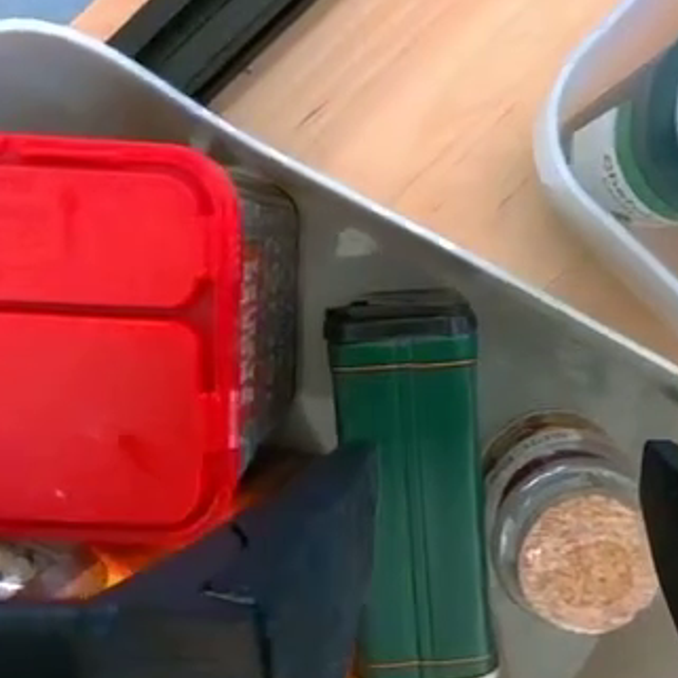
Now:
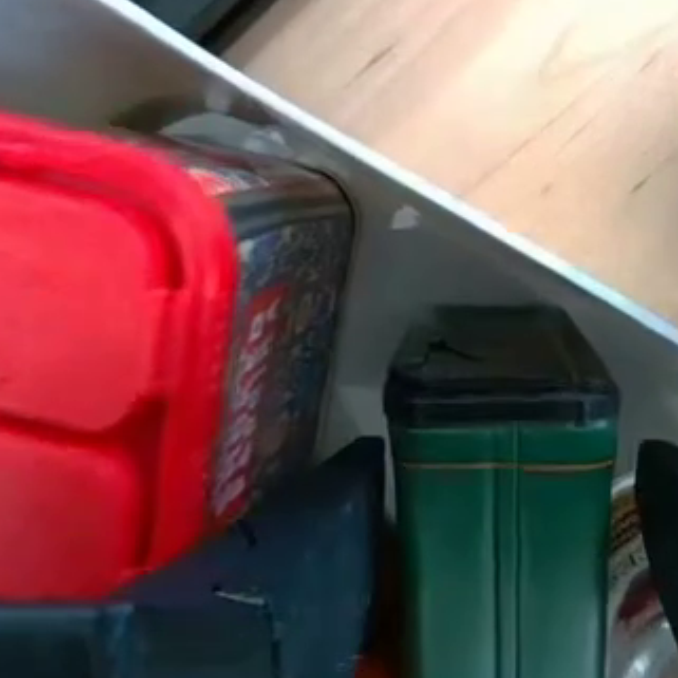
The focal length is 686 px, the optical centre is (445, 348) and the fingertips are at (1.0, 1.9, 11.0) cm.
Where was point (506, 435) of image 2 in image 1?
[404, 345]
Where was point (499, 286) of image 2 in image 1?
[409, 276]
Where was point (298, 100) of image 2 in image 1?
[259, 138]
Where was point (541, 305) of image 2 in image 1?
[442, 287]
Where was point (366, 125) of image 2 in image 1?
[306, 161]
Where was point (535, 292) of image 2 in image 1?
[436, 275]
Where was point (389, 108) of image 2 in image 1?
[323, 149]
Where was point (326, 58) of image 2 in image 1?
[276, 114]
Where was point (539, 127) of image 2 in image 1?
[429, 162]
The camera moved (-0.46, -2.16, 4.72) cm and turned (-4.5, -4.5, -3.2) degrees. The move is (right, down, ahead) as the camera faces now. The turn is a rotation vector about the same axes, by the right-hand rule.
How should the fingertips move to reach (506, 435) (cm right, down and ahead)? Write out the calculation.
In image 1: (404, 345)
Lens distortion: small
Without the rotation = (404, 345) rotated by (4.5, 4.5, 3.2) degrees = (460, 290)
Disparity in y = 290 - 435 = -145 px
Pixels from centre = 290 - 348 = -58 px
Depth = (focal length * move down - pixels from centre * move ahead) / disparity = (686 * (-2.16) - (-58) * 4.72) / (-145) = (-1481.76 - (-273.76)) / (-145) = -1208 / (-145) = 8.3 cm
Right of the camera = (x - centre x) * depth / focal length = (506 - 445) * 8.3 / 686 = 0.7 cm
Down from the camera = (y - centre y) * depth / focal length = (435 - 348) * 8.3 / 686 = 1.1 cm
Offset = (right, down, depth) - fingertips = (0.7, 1.1, 8.3) - (1.0, 1.9, 11.0) = (-0.3, -0.8, -2.7) cm
If I closed now, would that point be between the fingertips? maybe
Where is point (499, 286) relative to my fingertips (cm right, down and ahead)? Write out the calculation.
In image 1: (409, 276)
Lens distortion: small
Without the rotation = (409, 276) rotated by (4.5, 4.5, 3.2) degrees = (468, 221)
Disparity in y = 221 - 286 = -65 px
Pixels from centre = 221 - 348 = -127 px
Depth = (focal length * move down - pixels from centre * move ahead) / disparity = (686 * (-2.16) - (-127) * 4.72) / (-65) = (-1481.76 - (-599.44)) / (-65) = -882.32 / (-65) = 13.6 cm
Right of the camera = (x - centre x) * depth / focal length = (499 - 445) * 13.6 / 686 = 1.1 cm
Down from the camera = (y - centre y) * depth / focal length = (286 - 348) * 13.6 / 686 = -1.2 cm
Offset = (right, down, depth) - fingertips = (1.1, -1.2, 13.6) - (1.0, 1.9, 11.0) = (0.1, -3.1, 2.6) cm
If I closed now, would that point be between the fingertips? no
